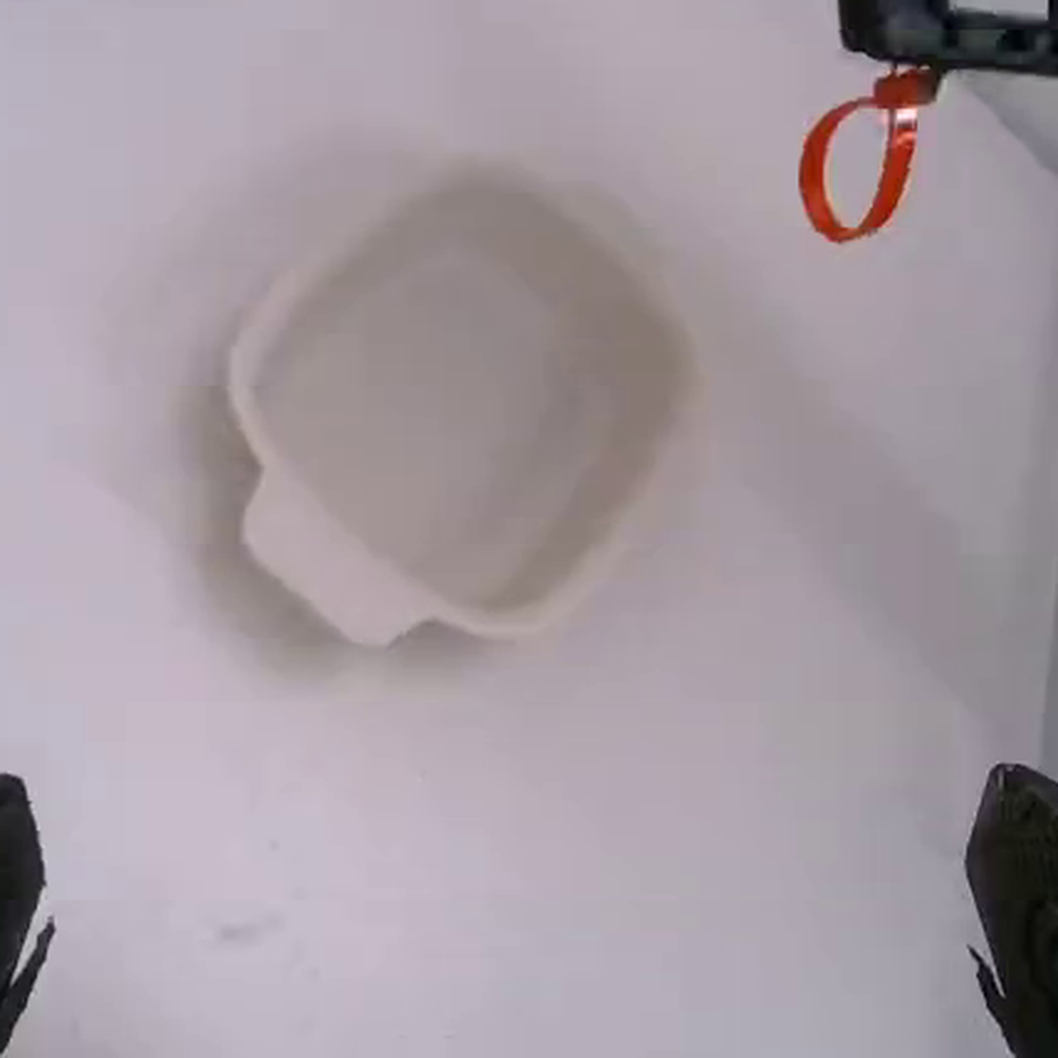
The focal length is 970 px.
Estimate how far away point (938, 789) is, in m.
0.42
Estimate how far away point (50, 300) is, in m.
0.32
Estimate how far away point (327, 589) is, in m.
0.28
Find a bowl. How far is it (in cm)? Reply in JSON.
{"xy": [461, 401], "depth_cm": 37.9}
